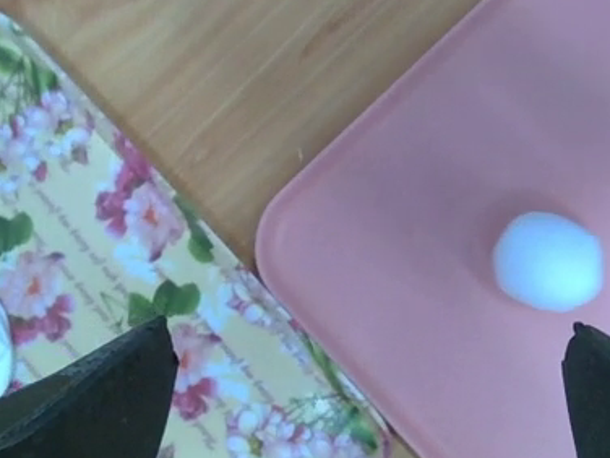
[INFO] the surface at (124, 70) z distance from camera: 356 millimetres
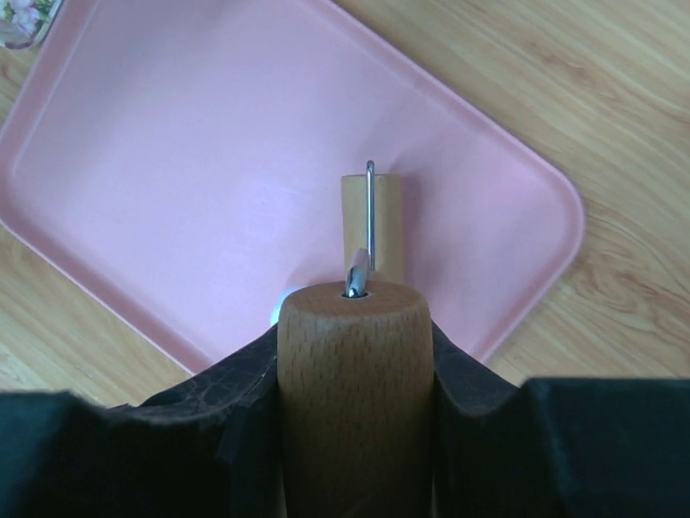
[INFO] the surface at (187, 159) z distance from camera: 279 millimetres
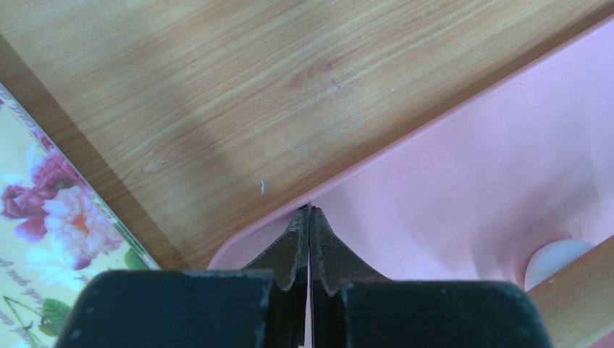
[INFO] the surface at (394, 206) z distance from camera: 163 millimetres
